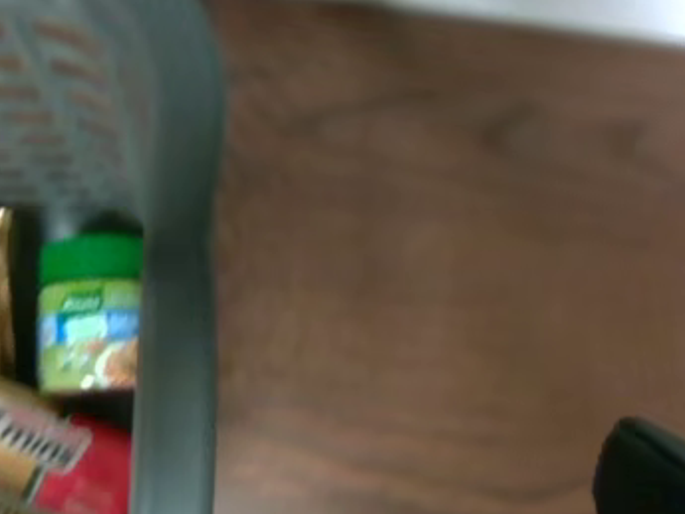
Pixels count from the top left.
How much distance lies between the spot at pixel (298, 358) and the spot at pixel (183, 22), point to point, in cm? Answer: Around 29.0 centimetres, point to point.
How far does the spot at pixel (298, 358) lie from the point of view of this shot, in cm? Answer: I'd estimate 43.2 centimetres.
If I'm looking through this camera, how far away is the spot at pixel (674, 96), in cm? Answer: Its depth is about 50.2 centimetres.
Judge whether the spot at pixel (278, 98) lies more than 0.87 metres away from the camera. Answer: no
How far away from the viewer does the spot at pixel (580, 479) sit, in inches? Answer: It's roughly 17.3 inches from the lens.
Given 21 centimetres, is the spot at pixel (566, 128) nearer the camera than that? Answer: no
